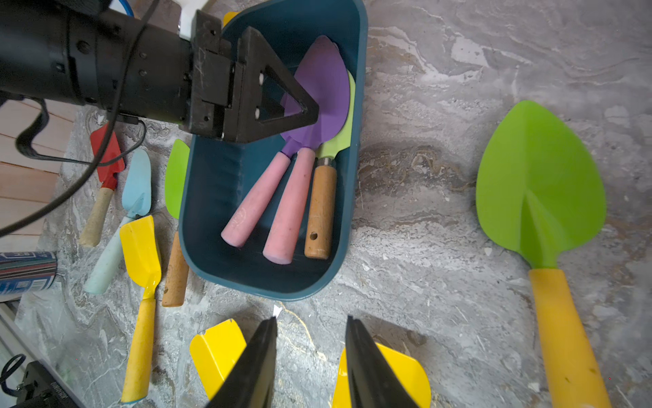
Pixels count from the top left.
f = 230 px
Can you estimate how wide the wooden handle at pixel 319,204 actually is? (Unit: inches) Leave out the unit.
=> 0.9
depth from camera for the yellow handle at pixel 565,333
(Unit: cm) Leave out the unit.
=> 14.1
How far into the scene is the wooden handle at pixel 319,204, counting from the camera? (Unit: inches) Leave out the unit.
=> 8.1
